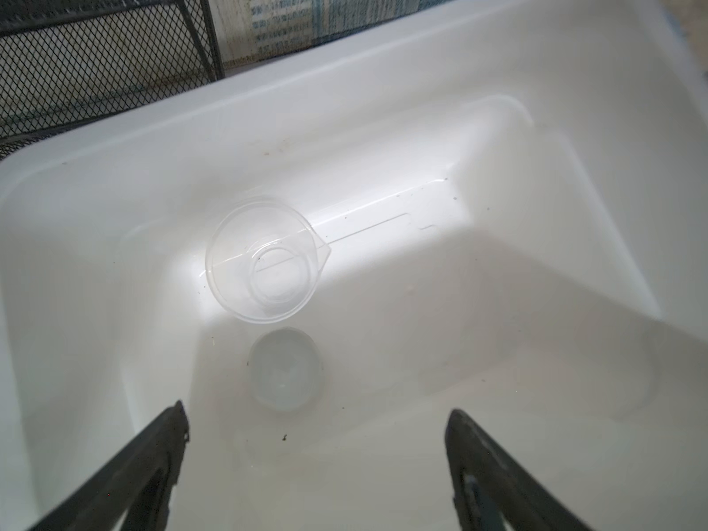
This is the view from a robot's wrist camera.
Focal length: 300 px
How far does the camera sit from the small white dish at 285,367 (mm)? Roughly 252 mm.
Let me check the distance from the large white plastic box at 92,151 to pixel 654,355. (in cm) Roughly 32 cm.
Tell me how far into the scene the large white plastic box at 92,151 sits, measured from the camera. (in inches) Roughly 5 in.
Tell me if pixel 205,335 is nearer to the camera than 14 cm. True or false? False.
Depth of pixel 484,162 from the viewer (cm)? Roughly 29 cm.
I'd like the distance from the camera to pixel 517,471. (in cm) Roughly 7 cm.
